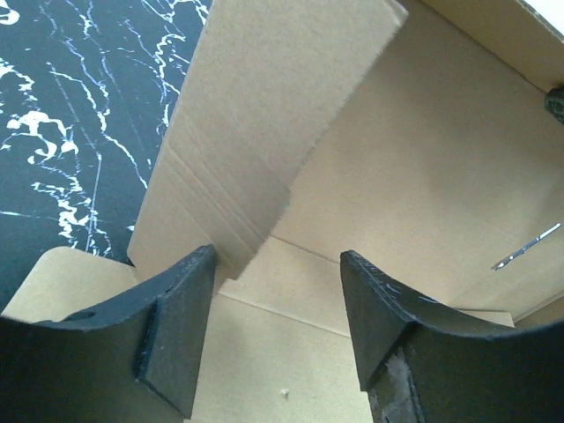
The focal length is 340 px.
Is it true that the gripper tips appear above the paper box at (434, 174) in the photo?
no
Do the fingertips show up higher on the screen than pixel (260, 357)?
yes
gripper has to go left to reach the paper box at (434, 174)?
no
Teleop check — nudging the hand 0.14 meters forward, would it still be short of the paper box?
no
